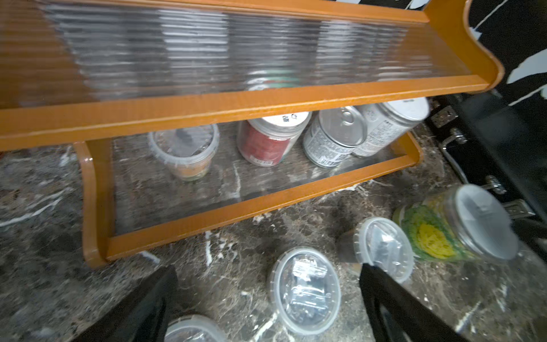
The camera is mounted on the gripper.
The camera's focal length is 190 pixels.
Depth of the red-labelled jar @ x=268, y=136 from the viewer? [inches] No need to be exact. About 9in.
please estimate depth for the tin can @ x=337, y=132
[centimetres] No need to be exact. About 26cm from the camera.
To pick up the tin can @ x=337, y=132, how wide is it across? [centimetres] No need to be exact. Looks like 7cm.
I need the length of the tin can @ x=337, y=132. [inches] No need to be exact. I'd guess 4in.
